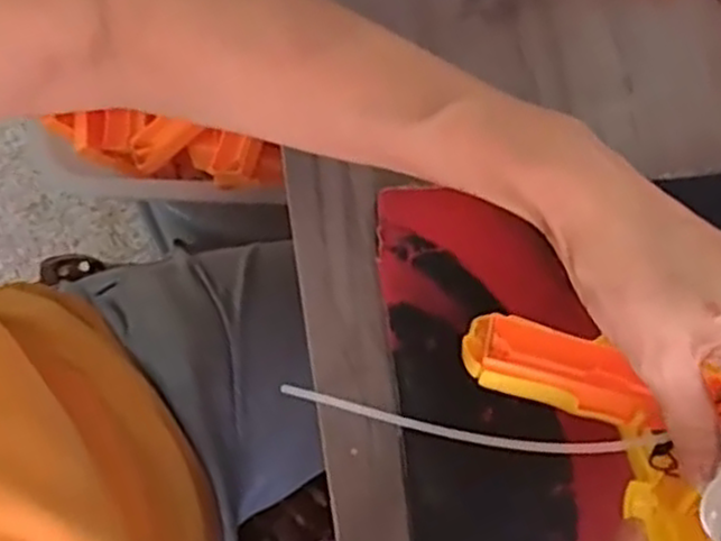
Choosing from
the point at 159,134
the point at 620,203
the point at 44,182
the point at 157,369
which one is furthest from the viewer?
the point at 44,182

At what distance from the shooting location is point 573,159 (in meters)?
0.273

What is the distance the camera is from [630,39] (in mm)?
433

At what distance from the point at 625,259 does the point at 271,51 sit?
0.489 feet

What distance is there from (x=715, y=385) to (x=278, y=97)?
0.737 feet

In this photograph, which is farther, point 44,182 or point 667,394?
point 44,182

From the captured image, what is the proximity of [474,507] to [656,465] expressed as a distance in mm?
93

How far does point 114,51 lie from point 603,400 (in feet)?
0.780

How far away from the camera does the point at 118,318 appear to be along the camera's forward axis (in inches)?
20.65

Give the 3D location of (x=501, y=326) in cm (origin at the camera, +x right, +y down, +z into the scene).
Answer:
(6.3, 2.5, 36.0)

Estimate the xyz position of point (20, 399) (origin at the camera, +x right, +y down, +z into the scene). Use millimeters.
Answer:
(-119, 45, 287)

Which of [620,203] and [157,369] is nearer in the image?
[620,203]

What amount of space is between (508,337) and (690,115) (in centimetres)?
17.1

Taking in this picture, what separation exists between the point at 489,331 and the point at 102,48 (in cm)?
19.4

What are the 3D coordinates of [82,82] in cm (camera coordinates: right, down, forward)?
(-10.3, -7.0, 30.5)

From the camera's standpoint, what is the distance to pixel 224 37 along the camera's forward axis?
30.7 cm

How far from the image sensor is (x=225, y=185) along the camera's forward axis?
0.603 m

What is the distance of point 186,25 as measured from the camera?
306 mm

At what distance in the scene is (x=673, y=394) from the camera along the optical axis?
0.288 m

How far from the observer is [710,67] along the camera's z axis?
1.412ft

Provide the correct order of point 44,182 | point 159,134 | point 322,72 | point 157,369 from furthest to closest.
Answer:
1. point 44,182
2. point 159,134
3. point 157,369
4. point 322,72

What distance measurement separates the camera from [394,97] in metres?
0.294
